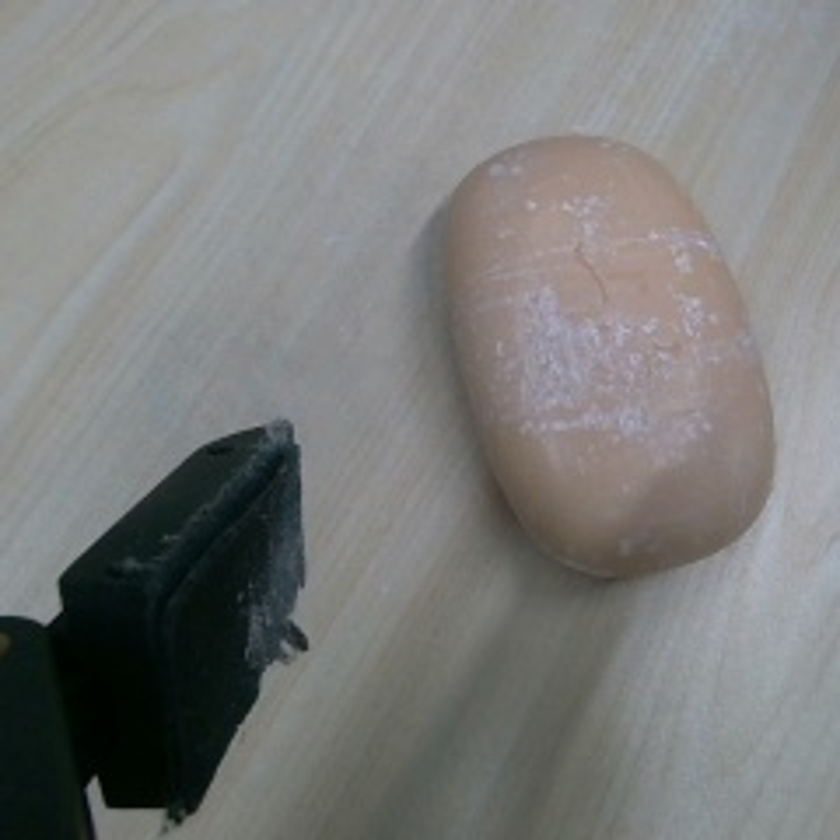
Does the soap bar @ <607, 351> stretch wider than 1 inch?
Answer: yes
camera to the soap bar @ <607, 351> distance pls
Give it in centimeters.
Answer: 14.0
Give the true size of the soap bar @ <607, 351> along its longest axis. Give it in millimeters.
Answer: 91
